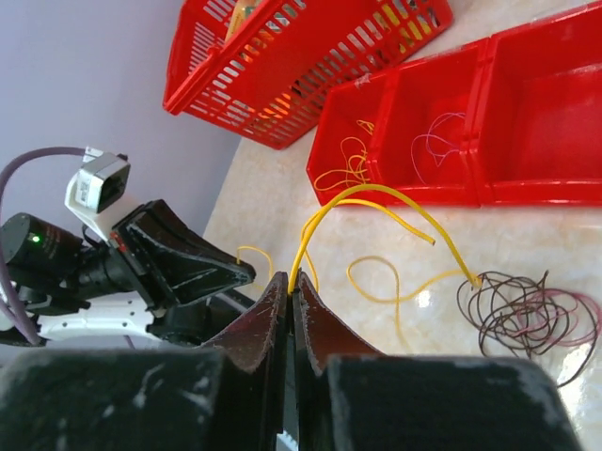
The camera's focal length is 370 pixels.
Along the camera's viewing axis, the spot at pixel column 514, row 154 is forty-one centimetres out.
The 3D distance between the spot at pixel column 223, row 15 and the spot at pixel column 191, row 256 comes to sixty-three centimetres.
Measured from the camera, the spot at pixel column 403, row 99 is forty-nine centimetres away.
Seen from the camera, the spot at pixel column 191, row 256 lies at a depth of thirty-four centimetres.
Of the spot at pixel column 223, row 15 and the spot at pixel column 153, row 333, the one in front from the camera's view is the spot at pixel column 153, row 333.
